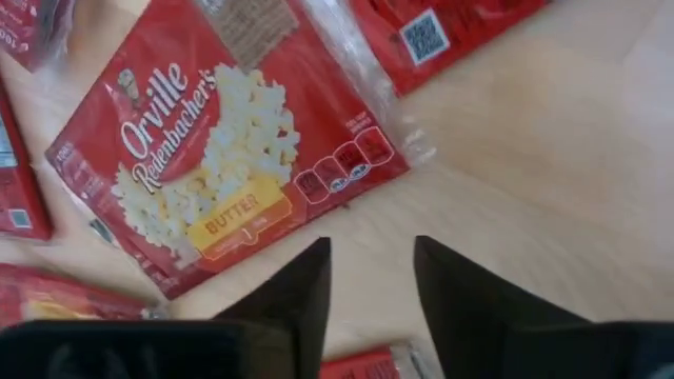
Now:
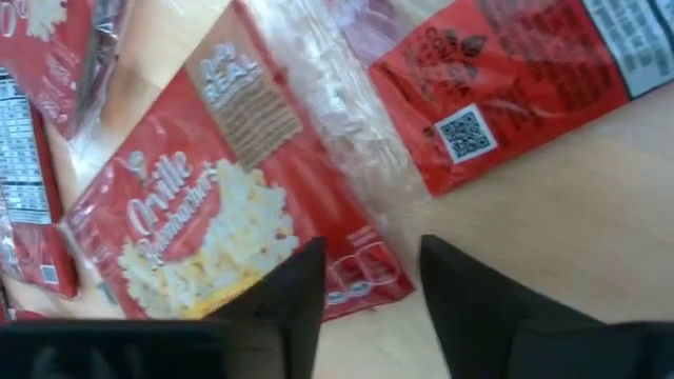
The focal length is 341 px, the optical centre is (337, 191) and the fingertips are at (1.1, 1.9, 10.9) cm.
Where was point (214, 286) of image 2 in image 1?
[216, 199]
